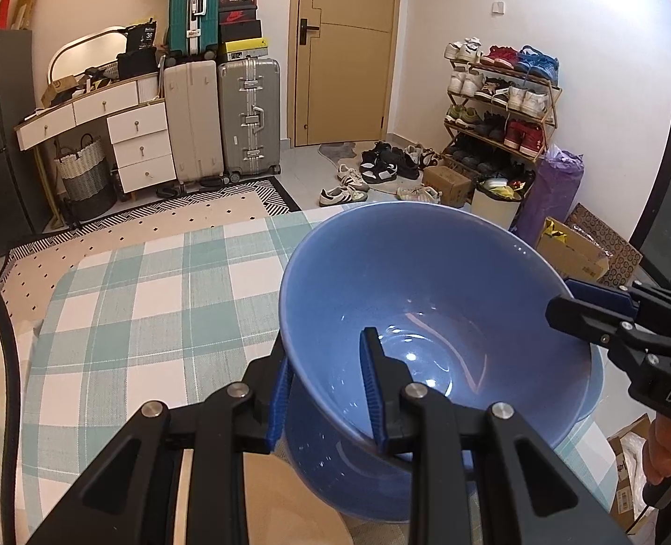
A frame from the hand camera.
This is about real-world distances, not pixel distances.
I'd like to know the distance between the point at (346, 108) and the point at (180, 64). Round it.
Around 193 cm, point to point.
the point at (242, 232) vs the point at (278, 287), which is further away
I think the point at (242, 232).
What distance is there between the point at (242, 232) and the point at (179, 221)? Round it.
Straight line: 145 cm.
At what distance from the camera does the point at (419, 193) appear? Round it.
The depth is 207 cm.
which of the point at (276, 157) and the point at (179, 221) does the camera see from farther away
The point at (276, 157) is farther.
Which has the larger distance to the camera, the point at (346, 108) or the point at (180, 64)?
The point at (346, 108) is the more distant one.
